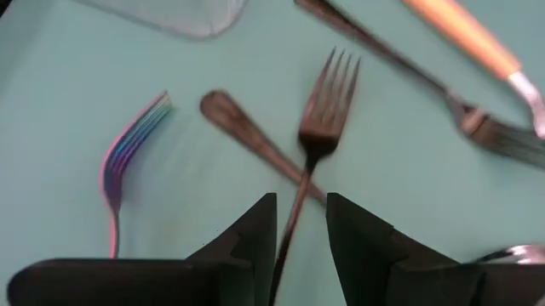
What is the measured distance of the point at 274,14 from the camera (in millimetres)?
196

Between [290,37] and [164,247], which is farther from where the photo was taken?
[290,37]

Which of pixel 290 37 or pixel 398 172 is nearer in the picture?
pixel 398 172

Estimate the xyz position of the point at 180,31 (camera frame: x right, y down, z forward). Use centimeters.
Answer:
(-6.3, -8.4, 18.5)

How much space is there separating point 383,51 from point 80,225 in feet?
0.715

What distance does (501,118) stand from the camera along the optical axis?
0.592 feet

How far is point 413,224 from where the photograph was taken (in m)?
0.157

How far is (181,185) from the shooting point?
0.518 feet

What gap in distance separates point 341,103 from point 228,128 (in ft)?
0.244

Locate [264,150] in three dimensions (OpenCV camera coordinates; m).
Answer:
(-0.006, -0.003, 0.167)

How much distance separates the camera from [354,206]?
0.091 m

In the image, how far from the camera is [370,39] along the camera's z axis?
195mm

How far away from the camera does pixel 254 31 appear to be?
0.626 feet

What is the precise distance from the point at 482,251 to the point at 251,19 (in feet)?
0.673

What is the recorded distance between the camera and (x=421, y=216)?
0.159m

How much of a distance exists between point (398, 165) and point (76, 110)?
0.658ft
